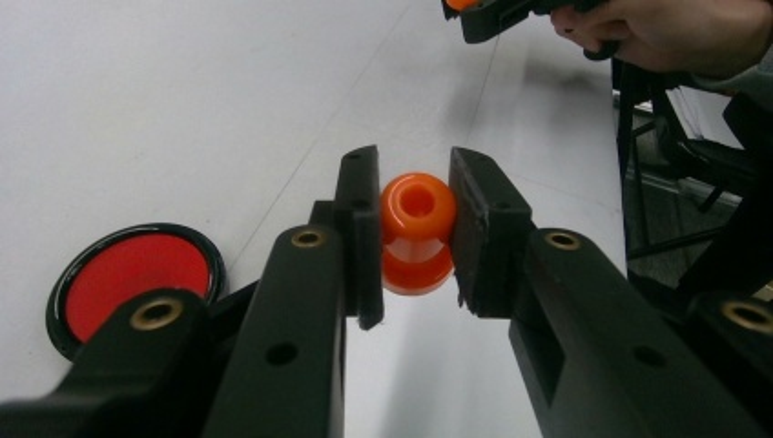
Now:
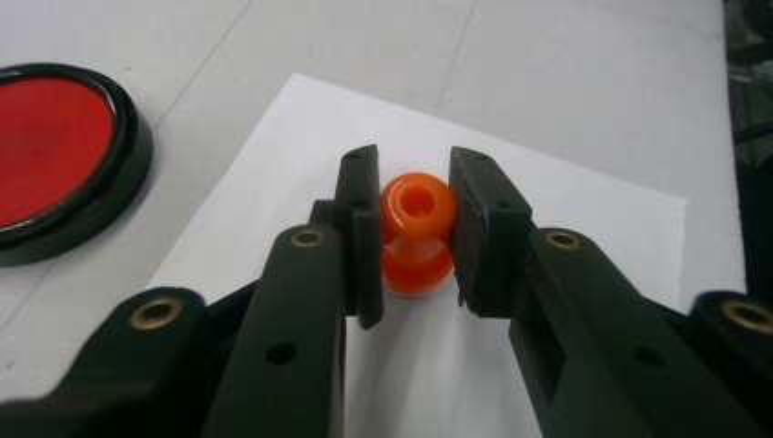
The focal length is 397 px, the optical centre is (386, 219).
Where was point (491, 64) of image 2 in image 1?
hidden
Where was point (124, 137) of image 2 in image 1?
[217, 283]
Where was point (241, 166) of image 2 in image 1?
hidden
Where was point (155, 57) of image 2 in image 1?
[228, 213]
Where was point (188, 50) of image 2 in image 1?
[252, 208]
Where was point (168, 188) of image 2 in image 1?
hidden
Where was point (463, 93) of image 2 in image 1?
hidden
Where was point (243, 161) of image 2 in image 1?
hidden
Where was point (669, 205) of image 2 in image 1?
hidden
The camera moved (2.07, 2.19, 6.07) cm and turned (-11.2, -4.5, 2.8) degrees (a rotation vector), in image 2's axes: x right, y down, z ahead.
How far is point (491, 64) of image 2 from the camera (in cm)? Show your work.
In image 1: hidden, so can't triangulate
Depth ≈ 15.8 cm
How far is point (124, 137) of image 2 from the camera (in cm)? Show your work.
In image 1: (217, 283)
Lens distortion: small
Without the rotation = (217, 283) rotated by (11.2, 4.5, -2.8) degrees = (256, 211)
Shift in x = 256 − 124 = 132 px
Pixels from centre = 256 − 386 = -130 px
Depth = (focal length × move right − pixels from centre × move ahead) / shift = (397 × 2.07 − (-130) × 6.07) / 132 = (821.79 − (-789.1)) / 132 = 1610.89 / 132 = 12.2 cm
